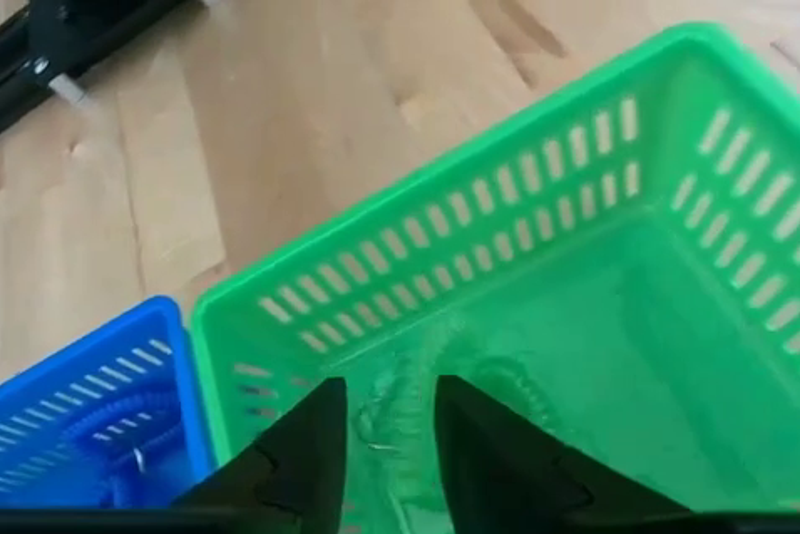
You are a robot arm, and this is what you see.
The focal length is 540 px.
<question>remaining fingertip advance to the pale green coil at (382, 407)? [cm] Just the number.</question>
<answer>6.0</answer>
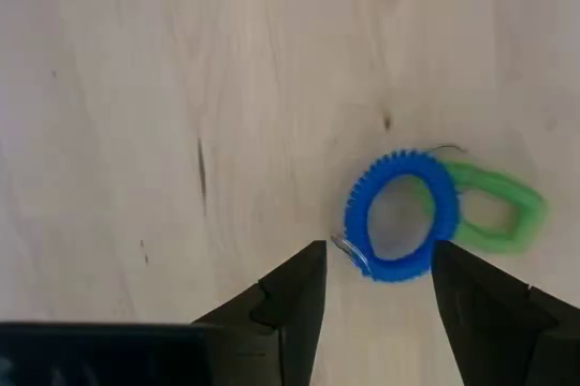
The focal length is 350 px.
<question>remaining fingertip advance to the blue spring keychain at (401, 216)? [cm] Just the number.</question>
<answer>4.7</answer>
